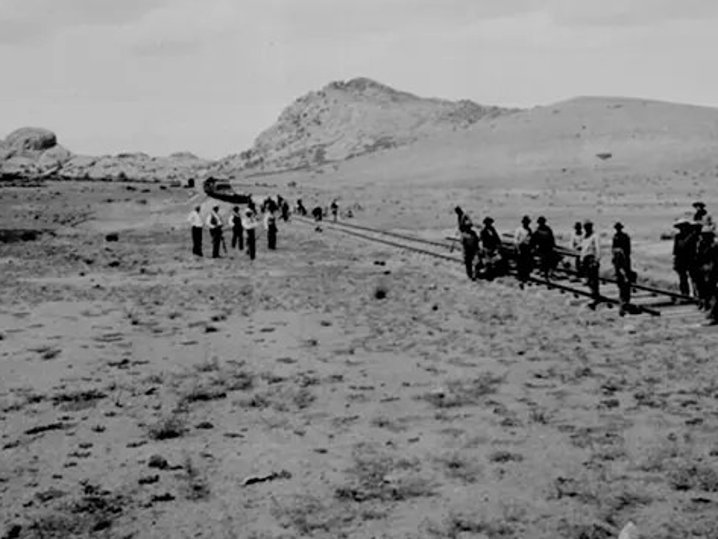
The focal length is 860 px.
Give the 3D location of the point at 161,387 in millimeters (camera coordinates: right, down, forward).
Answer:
(-2736, 1651, 12528)

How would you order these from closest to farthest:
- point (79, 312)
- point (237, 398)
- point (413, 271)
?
point (237, 398) → point (79, 312) → point (413, 271)

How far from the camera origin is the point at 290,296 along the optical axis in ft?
70.4

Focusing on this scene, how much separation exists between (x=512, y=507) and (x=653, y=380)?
5.11 metres

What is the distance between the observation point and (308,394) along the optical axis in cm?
1194

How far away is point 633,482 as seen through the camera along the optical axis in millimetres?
8100

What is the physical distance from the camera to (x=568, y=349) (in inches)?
564

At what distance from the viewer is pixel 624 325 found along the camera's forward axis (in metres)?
16.1

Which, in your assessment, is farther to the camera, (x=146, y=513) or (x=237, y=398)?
(x=237, y=398)

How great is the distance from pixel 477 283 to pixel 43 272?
526 inches

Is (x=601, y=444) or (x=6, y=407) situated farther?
(x=6, y=407)

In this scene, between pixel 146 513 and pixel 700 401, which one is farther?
pixel 700 401

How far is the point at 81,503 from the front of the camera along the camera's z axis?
830cm

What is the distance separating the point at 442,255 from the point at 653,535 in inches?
947

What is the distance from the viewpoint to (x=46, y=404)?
11769mm

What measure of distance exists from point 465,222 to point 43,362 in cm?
1353

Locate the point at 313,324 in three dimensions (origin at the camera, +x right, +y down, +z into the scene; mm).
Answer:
(-891, 1091, 17540)

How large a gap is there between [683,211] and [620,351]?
126 ft

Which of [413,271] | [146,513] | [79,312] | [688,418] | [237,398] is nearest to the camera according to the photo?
[146,513]

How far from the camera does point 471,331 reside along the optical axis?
16342mm

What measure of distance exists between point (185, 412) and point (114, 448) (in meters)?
1.47

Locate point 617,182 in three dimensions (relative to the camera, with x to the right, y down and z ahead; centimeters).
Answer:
(2305, -772, 7493)

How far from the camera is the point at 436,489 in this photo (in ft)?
26.9
